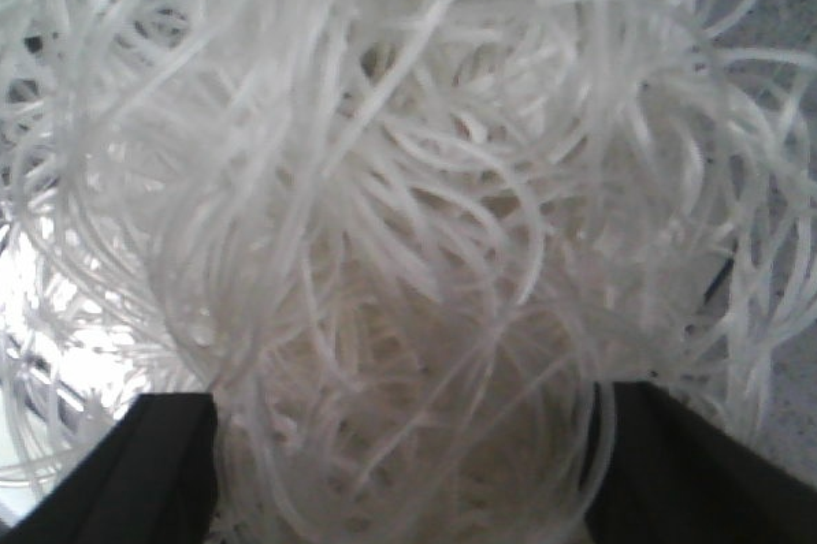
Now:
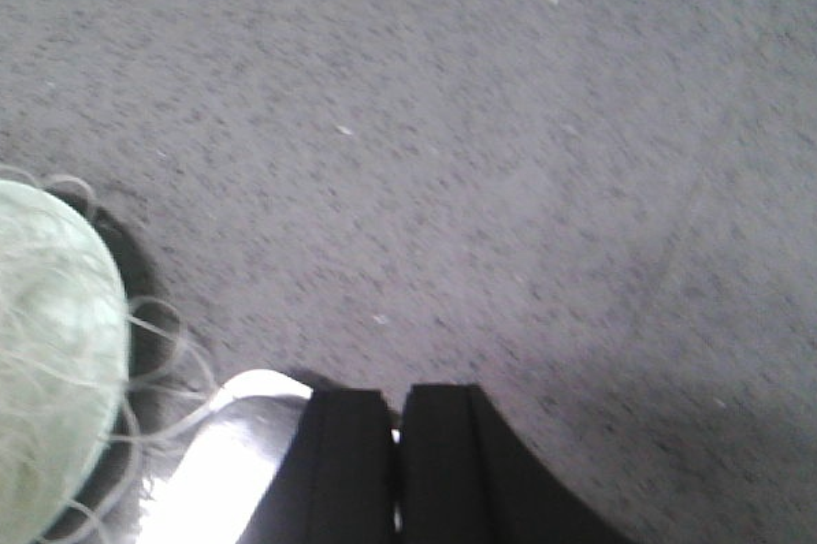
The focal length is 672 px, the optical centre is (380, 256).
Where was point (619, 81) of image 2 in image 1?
out of view
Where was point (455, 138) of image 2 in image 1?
out of view
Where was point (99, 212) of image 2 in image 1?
out of view
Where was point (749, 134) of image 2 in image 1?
out of view
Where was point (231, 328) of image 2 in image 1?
out of view
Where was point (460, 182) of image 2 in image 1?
out of view
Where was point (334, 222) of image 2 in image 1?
out of view
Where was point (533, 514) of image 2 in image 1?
on the gripper
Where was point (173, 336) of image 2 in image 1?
out of view
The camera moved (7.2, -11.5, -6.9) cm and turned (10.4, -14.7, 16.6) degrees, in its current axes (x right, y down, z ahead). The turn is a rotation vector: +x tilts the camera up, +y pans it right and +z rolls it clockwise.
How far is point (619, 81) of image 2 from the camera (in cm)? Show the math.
In image 1: out of view, so can't triangulate
Depth: about 31.3 cm
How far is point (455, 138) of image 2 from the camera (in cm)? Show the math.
In image 1: out of view, so can't triangulate
Depth: about 31.6 cm
